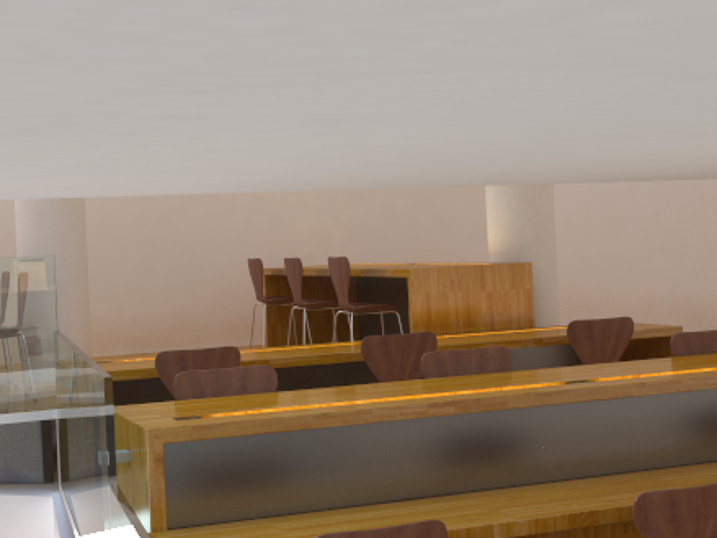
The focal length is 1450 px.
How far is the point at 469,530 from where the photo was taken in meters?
4.26

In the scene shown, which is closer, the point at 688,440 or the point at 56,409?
the point at 688,440

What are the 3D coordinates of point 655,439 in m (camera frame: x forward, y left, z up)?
(5.07, -1.05, -0.60)

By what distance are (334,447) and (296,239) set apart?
23.3ft

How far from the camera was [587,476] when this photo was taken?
498cm

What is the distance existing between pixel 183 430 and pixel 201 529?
0.99 feet

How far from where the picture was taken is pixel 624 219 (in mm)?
10885

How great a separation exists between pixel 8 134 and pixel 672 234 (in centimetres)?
936

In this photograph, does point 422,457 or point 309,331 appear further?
point 309,331

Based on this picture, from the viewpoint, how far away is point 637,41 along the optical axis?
0.77 meters

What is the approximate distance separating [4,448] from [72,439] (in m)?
1.56

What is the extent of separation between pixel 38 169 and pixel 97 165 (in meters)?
0.07

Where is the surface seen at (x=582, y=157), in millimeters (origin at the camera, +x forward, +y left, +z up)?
(1931, -301, 150)

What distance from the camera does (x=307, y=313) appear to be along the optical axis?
36.8 feet

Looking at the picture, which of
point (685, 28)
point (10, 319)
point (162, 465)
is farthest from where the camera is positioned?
point (10, 319)

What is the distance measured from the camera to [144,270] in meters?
11.3

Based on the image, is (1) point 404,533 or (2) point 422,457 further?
(2) point 422,457

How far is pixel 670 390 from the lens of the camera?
200 inches

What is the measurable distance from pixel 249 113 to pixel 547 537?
397cm

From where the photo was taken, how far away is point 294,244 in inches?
461

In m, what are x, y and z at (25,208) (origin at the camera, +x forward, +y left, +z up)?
(9.28, 2.06, 0.38)

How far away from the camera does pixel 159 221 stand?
11.4 meters

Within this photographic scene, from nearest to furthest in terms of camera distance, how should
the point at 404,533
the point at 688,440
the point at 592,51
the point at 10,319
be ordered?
the point at 592,51 < the point at 404,533 < the point at 688,440 < the point at 10,319
